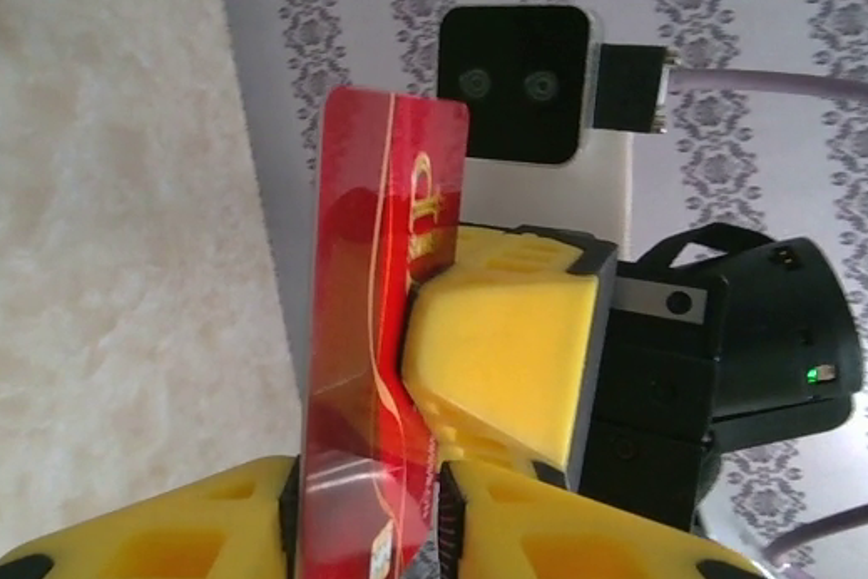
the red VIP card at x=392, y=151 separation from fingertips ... 0.05 meters.
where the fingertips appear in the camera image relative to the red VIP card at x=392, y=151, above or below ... Below.
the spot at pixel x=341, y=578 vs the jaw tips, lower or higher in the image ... Lower.
